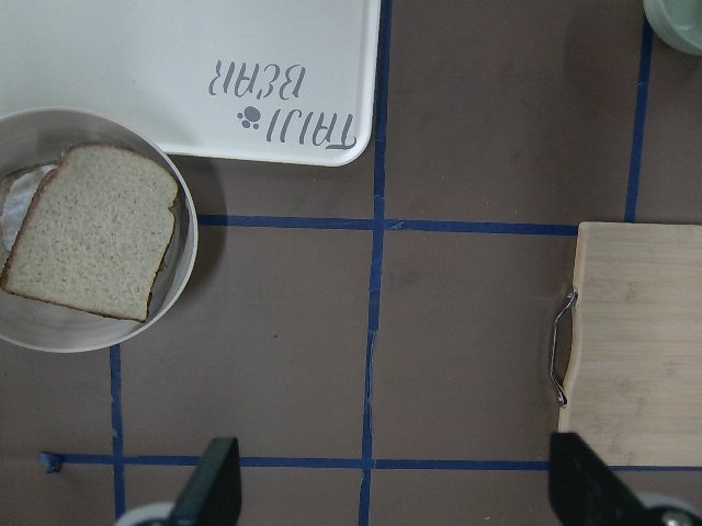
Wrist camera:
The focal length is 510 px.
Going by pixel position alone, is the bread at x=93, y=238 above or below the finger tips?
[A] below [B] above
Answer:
[B] above
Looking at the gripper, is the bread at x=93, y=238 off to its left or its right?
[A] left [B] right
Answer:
[A] left
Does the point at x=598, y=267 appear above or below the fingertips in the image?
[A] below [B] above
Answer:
[B] above
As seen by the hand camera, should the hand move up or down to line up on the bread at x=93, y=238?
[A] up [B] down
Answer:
[A] up
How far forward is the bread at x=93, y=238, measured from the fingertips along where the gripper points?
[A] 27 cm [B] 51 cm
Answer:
[A] 27 cm
